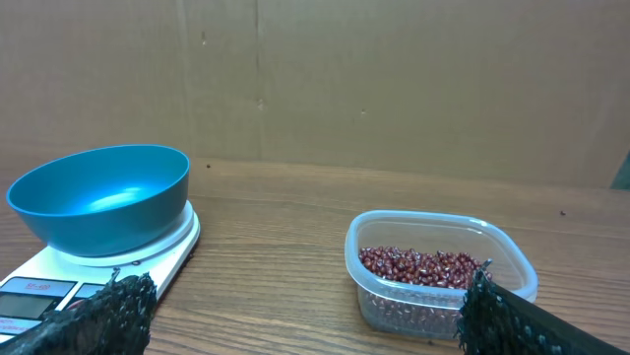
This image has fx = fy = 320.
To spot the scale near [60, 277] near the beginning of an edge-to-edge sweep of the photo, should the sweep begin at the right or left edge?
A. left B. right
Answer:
A. left
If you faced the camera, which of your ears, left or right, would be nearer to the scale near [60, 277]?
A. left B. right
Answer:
B. right
